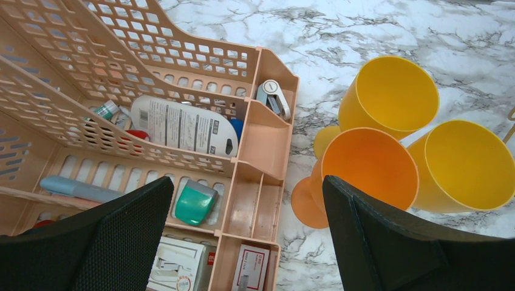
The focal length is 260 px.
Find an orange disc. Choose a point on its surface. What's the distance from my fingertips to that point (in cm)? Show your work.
Where the fingertips would meet: pixel (247, 181), depth ≈ 14.9 cm
Orange disc: pixel (310, 215), depth ≈ 36.5 cm
Ahead = object depth - fingertip depth = 36.5 - 14.9 = 21.6 cm
Right of the fingertips ≈ 7.7 cm
Down from the fingertips ≈ 7.5 cm
Distance = √(ahead² + right² + down²) = √(21.6² + 7.7² + 7.5²) = 24.1 cm
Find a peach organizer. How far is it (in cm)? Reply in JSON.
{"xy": [92, 51], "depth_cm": 28.6}
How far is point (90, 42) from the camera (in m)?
0.27
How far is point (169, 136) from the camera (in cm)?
36.5
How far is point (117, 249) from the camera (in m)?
0.09
